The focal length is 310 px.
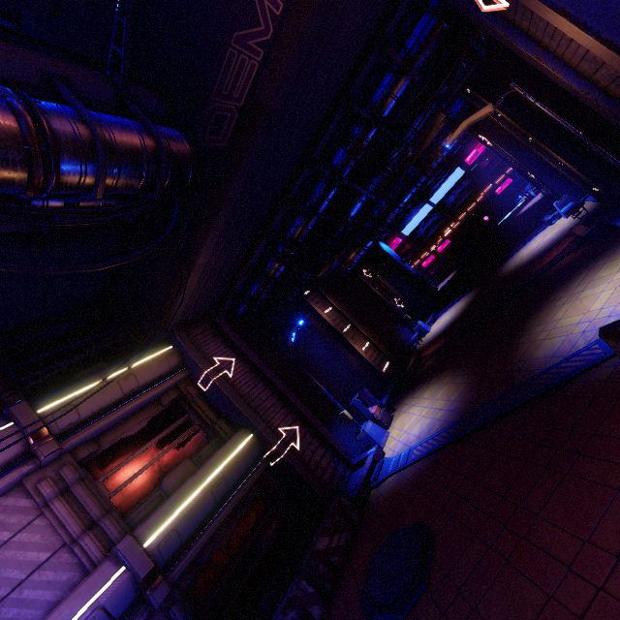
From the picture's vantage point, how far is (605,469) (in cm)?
486

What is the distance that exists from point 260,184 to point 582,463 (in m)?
9.74

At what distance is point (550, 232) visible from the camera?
60.3 ft

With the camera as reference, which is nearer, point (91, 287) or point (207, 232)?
point (207, 232)

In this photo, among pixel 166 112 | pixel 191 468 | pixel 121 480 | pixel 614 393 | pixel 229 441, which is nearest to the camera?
pixel 614 393

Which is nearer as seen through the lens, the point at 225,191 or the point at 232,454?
the point at 225,191

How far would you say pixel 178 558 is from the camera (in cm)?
852

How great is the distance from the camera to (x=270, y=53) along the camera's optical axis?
22.1 feet

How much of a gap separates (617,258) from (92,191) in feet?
48.5

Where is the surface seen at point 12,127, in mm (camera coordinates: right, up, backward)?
(-5094, 3122, -5301)

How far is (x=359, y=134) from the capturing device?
33.2 feet

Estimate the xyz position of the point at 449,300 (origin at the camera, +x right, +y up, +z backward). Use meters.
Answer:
(12.20, 0.80, -27.02)

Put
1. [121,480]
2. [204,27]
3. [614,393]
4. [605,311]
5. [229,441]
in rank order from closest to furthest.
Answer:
[614,393] → [204,27] → [605,311] → [121,480] → [229,441]

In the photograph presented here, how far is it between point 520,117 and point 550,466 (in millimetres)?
12643

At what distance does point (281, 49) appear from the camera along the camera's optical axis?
21.7 feet

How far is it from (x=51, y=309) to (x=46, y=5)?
9285 millimetres

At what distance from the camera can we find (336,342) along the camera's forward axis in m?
18.7

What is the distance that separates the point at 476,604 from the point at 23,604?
982 cm

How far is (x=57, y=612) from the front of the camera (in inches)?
266

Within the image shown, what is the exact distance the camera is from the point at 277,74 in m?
6.81

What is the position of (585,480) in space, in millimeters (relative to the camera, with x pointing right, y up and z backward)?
(4421, -2743, -4973)

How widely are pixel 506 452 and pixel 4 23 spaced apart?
70.3 ft

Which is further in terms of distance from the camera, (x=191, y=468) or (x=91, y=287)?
(x=91, y=287)
